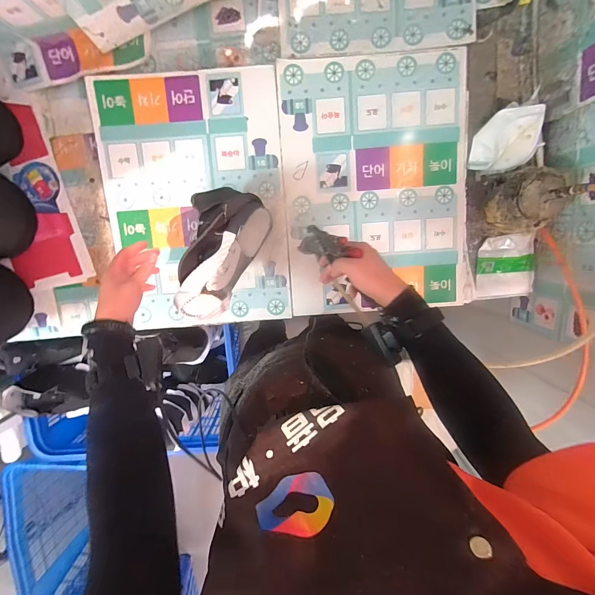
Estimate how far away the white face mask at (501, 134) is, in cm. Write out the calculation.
Edge pixels: (472, 140), (540, 140)
Real size ≈ 13.9 cm
Apparent size = 540 - 472 = 68 px
Focal length ≈ 310 px
Depth = focal length * real size / apparent size = 310 * 13.9 / 68 = 63.4 cm
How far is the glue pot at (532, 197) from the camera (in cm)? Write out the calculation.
Edge pixels: (483, 206), (594, 189)
Real size ≈ 21.0 cm
Apparent size = sqrt((594 - 483)^2 + (206 - 189)^2) = 112 px
Depth = focal length * real size / apparent size = 310 * 21.0 / 112 = 58.1 cm
